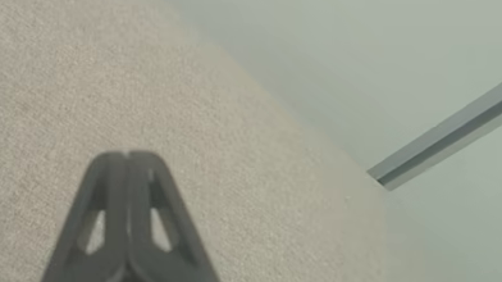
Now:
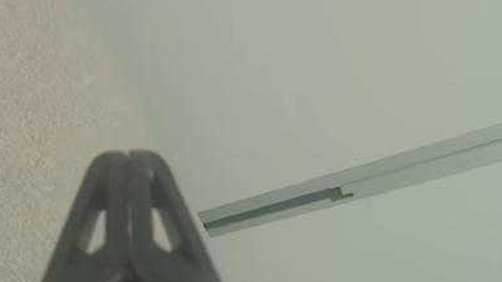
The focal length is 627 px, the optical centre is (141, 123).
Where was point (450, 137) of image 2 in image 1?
out of view
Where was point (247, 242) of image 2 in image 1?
[431, 181]
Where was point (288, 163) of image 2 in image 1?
[450, 86]
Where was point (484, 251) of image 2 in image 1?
out of view
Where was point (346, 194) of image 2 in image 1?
out of view
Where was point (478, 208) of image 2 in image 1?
out of view
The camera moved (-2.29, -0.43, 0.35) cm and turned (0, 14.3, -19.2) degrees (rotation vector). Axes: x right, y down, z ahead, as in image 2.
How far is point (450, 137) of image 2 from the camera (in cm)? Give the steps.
Match in image 1: out of view, so can't triangulate
Depth by eye ≈ 92.5 cm
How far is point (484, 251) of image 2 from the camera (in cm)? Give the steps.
Match in image 1: out of view, so can't triangulate
Depth by eye ≈ 104.5 cm
